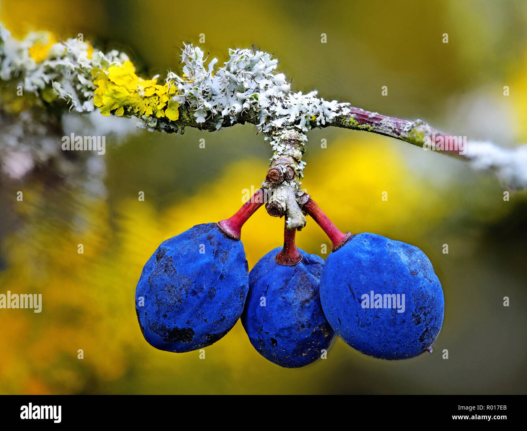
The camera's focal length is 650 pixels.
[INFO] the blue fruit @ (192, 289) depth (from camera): 6cm.
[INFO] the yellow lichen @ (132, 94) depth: 6cm.
